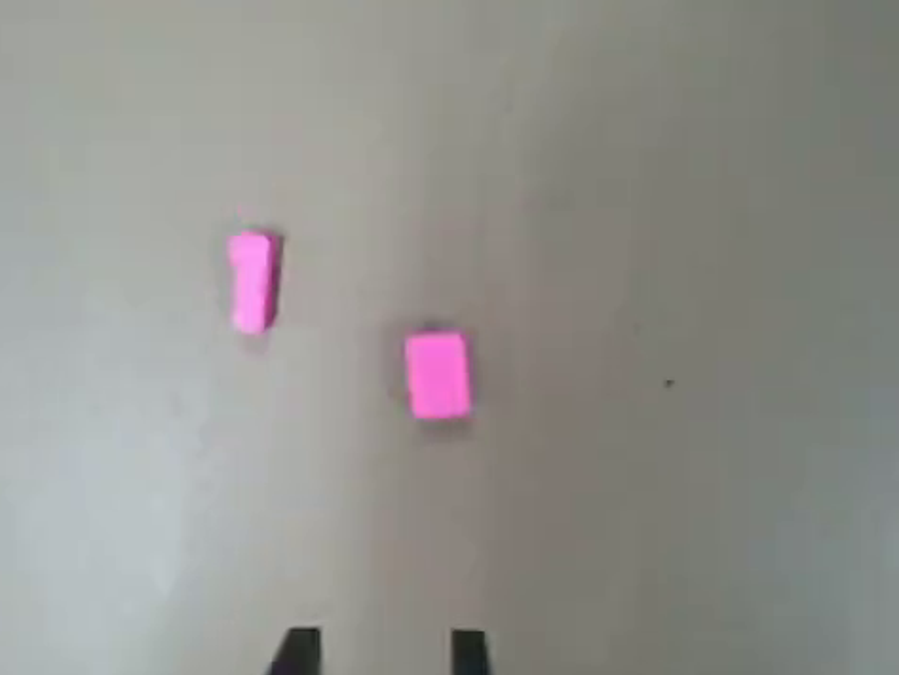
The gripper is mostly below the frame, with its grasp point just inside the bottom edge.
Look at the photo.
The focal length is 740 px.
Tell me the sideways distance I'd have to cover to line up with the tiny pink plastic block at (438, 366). Roughly 1.0cm to the right.
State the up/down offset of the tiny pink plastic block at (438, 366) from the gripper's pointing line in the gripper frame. Moving 5.8cm up aligns it.
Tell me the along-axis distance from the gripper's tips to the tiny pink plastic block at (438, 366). Still 14.2cm.
